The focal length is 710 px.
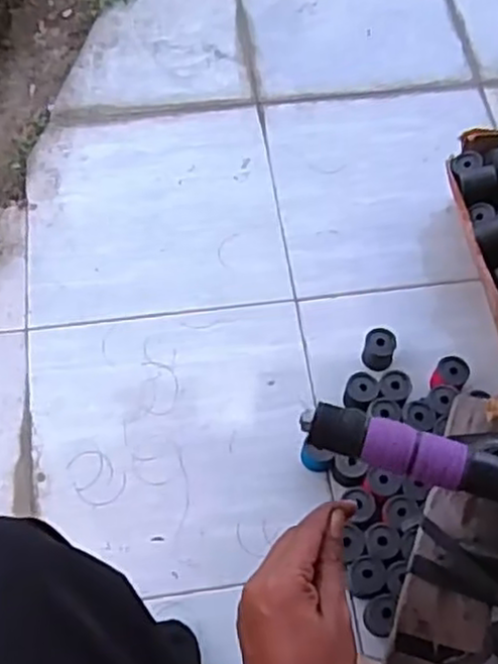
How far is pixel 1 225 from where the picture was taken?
1.149 meters

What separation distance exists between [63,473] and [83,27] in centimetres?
91.4

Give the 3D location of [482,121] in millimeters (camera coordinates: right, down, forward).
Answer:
(410, -369, 1262)

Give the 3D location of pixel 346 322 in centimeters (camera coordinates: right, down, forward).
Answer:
(14.8, -1.4, 108.4)

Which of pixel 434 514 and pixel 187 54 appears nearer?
pixel 434 514

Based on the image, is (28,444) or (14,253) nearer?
(28,444)

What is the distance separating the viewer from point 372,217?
1173mm

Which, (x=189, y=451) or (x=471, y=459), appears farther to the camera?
(x=189, y=451)

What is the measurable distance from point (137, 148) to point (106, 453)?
53.0 cm

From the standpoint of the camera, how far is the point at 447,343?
110.3 cm

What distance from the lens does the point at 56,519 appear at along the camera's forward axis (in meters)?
0.921

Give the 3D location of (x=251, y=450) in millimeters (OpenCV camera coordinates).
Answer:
(4, 163, 977)

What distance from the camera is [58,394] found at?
1.010 meters

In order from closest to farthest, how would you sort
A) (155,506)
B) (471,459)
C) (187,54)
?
1. (471,459)
2. (155,506)
3. (187,54)

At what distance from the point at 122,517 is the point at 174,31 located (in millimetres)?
903

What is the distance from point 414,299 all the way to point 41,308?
57.3cm

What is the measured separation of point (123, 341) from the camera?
105.2 centimetres

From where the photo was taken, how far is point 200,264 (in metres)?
1.105

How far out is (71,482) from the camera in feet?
3.109

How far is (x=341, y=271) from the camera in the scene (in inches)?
44.02

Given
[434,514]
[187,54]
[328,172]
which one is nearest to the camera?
[434,514]

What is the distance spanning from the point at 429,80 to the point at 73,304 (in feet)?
2.451

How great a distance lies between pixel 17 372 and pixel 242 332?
1.074ft
